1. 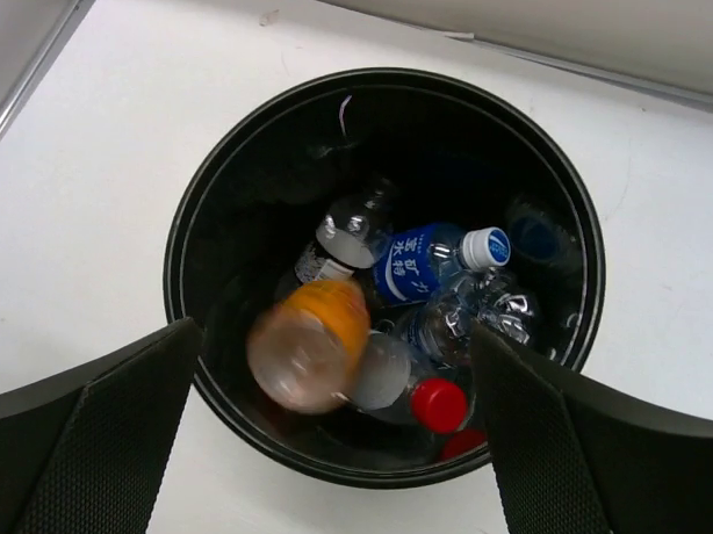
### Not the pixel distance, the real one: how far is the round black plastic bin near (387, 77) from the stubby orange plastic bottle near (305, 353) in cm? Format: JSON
{"value_cm": 18}

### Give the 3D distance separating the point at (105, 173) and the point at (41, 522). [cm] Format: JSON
{"value_cm": 60}

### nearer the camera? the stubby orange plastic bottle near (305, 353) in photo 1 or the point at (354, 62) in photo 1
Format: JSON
{"value": "stubby orange plastic bottle near (305, 353) in photo 1"}

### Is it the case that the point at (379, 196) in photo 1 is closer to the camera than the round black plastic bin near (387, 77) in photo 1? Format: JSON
{"value": false}

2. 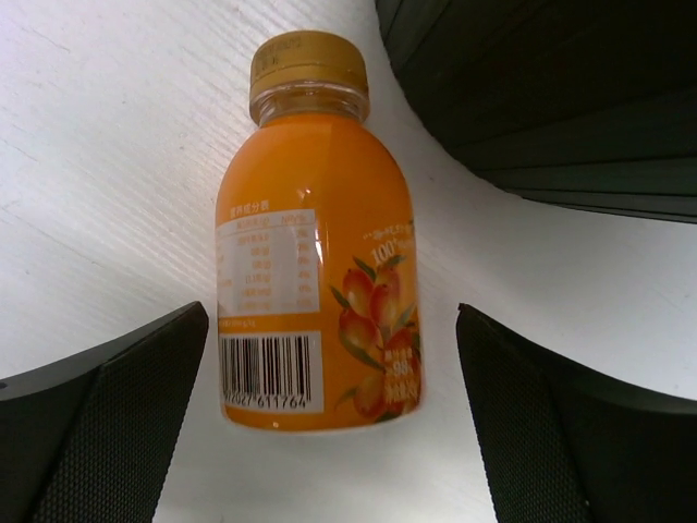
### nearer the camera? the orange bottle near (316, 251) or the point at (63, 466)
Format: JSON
{"value": "point at (63, 466)"}

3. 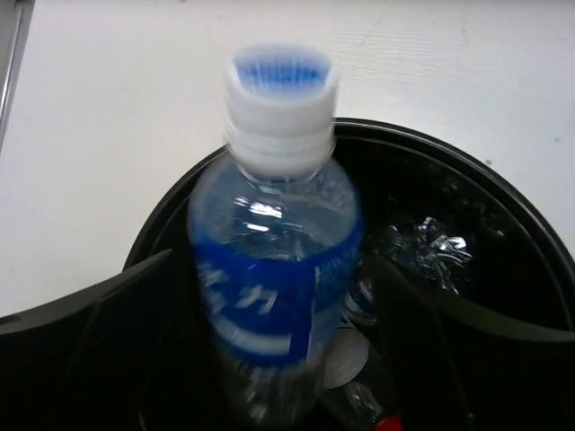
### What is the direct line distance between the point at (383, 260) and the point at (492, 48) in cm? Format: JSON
{"value_cm": 41}

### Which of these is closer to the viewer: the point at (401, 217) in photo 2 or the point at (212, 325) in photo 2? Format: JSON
{"value": "point at (401, 217) in photo 2"}

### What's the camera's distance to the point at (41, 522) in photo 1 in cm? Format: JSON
{"value_cm": 7}

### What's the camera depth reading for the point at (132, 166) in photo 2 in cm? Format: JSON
{"value_cm": 16}

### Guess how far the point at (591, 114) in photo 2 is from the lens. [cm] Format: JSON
{"value_cm": 8}

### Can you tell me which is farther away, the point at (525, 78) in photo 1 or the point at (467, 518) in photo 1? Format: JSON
{"value": "point at (525, 78) in photo 1"}

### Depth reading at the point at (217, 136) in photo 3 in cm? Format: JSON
{"value_cm": 48}

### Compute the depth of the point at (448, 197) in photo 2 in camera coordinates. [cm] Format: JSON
{"value_cm": 18}

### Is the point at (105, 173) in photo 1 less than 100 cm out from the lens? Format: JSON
{"value": true}

